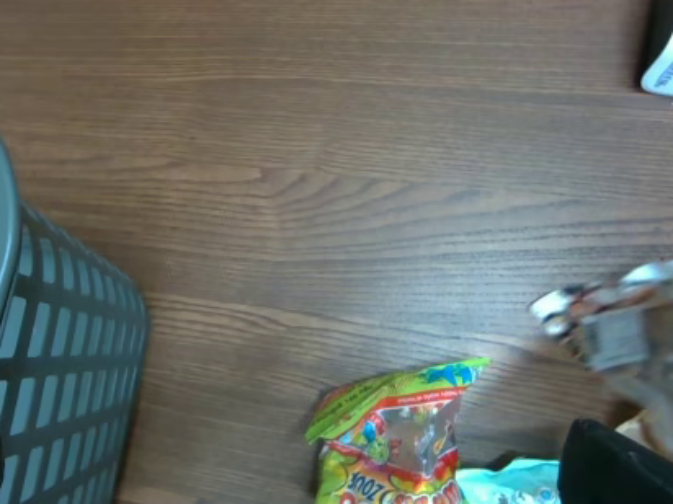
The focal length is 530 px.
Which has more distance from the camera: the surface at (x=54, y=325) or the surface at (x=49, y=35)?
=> The surface at (x=49, y=35)
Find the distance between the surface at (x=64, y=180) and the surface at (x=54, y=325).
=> 27.9 centimetres
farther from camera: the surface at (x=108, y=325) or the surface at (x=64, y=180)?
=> The surface at (x=64, y=180)
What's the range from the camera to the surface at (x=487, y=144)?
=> 47.3 centimetres
